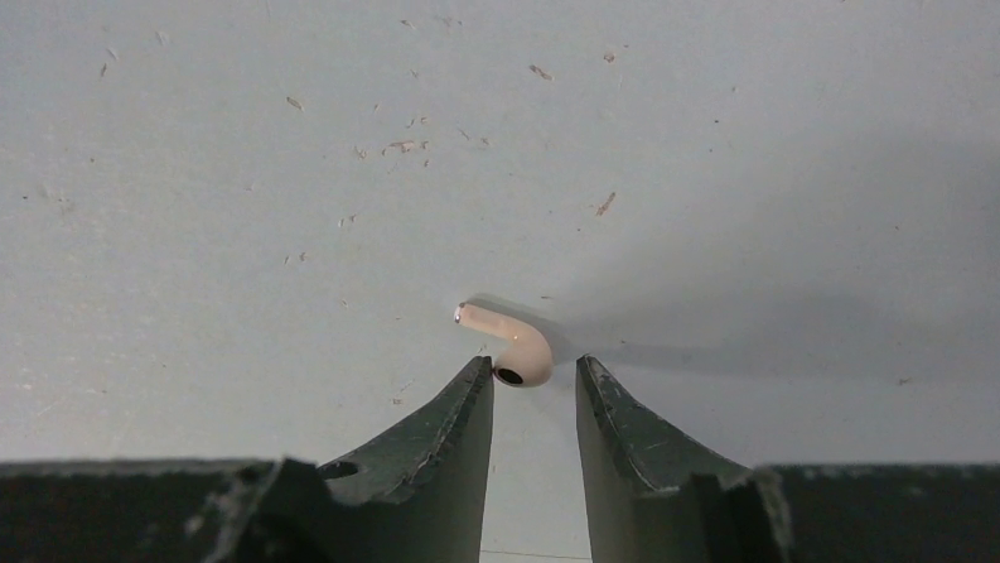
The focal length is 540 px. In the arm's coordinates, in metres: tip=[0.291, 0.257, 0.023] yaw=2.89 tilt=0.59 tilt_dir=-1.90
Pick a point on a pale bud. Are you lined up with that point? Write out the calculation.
Pale bud: at (518, 343)
Spot straight below the gripper: (532, 358)
Offset right in the image ≈ -0.003 m
Offset up in the image ≈ 0.004 m
Image right, in the arm's axes = (cos(yaw), sin(yaw)) = (cos(2.89), sin(2.89)) = (-0.969, 0.249)
Image up, in the arm's axes = (-sin(yaw), cos(yaw)) = (-0.249, -0.969)
Move = offset right * image right + offset up * image up = -0.003 * (-0.969, 0.249) + 0.004 * (-0.249, -0.969) = (0.002, -0.005) m
Target = tip + move = (0.291, 0.257) + (0.002, -0.005) = (0.293, 0.252) m
Distance to move = sqrt(0.002^2 + (-0.005)^2) = 0.005 m
Lined up (within 0.02 m)? 0.005 < 0.02, so yes
